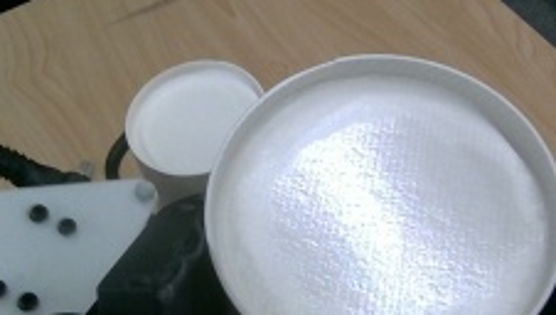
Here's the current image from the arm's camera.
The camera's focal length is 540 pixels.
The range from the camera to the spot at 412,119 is 9 cm.
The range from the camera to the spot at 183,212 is 9 cm.
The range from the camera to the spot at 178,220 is 9 cm.
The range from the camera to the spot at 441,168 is 8 cm.
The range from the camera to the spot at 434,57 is 42 cm.
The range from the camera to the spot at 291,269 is 8 cm.
